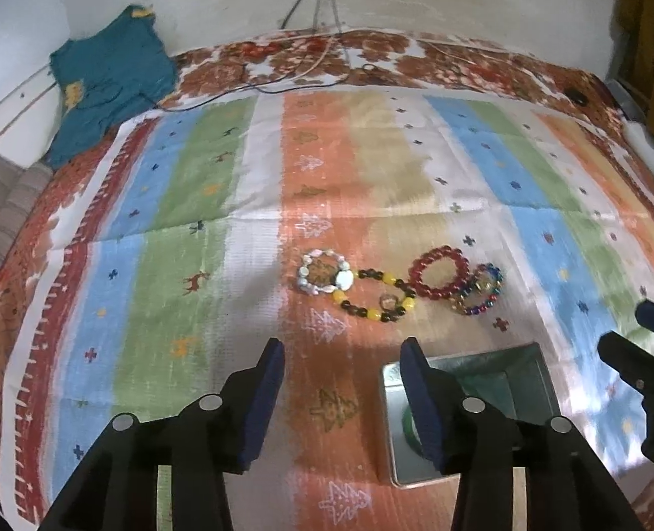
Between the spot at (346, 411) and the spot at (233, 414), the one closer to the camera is the spot at (233, 414).
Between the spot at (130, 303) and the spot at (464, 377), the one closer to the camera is the spot at (464, 377).
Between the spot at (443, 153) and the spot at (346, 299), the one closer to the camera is the spot at (346, 299).
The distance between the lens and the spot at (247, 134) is 19.8 inches.
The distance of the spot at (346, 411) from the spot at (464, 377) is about 4.3 inches.
